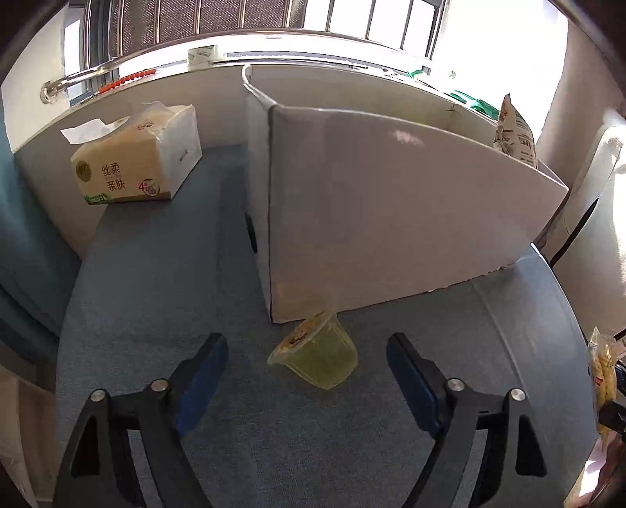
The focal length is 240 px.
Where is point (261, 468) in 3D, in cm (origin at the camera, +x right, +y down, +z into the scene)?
(-2.4, 10.0, 9.0)

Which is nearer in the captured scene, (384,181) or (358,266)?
(384,181)

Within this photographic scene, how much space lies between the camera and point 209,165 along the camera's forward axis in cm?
25.1

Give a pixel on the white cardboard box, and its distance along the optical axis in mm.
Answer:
[391,203], 81 mm

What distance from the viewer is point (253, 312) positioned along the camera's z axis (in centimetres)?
14.5

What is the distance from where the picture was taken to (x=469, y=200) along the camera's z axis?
90 mm

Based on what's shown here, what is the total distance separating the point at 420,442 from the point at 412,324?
81mm

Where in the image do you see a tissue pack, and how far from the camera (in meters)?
(133, 156), 0.158 meters

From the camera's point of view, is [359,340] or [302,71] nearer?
[359,340]

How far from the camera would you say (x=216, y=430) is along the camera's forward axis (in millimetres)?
99

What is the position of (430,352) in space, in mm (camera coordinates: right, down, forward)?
(82, 54, 140)

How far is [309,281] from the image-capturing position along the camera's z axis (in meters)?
0.110

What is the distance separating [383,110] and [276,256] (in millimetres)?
252

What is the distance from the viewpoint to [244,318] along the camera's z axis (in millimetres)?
142

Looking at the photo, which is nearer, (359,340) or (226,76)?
(359,340)

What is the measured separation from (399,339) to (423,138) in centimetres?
8.3

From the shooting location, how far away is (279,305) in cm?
12.3

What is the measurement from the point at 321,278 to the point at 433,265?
0.073 metres

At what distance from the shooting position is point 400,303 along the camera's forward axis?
161 mm
